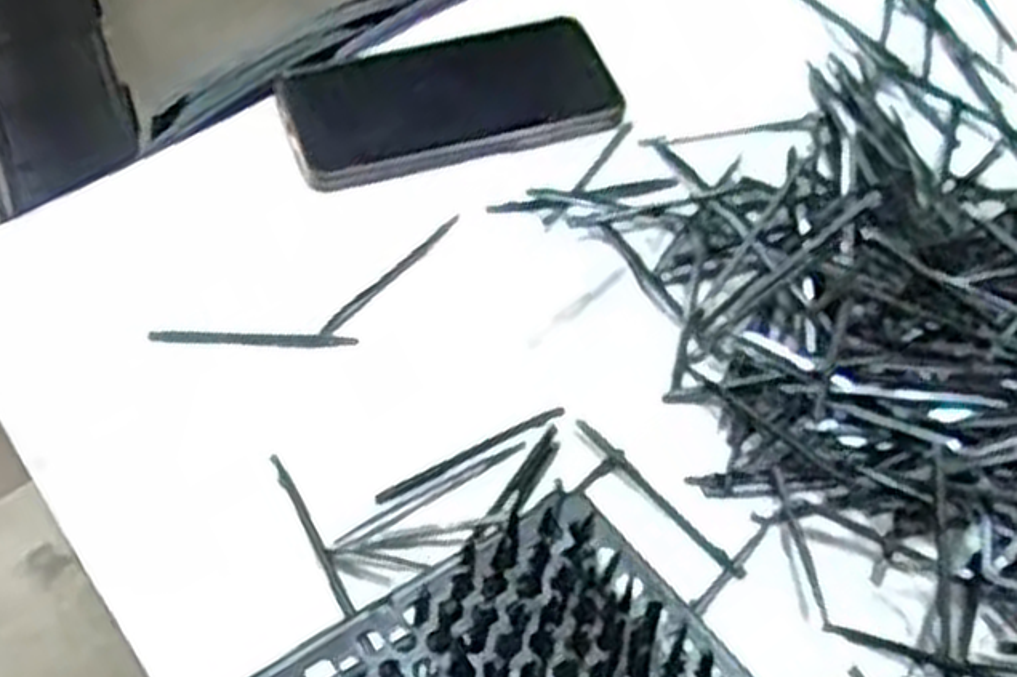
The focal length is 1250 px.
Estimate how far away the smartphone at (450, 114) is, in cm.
62.2
